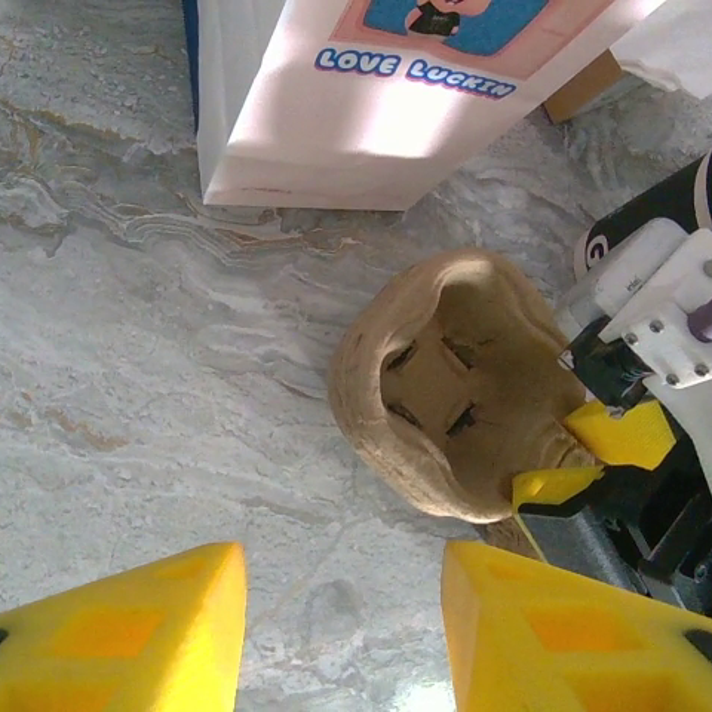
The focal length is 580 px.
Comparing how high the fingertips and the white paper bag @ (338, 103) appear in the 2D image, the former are lower.
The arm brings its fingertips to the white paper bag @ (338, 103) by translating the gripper 0.2 cm left, 6.4 cm up and 16.5 cm forward.
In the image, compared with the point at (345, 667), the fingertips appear higher.
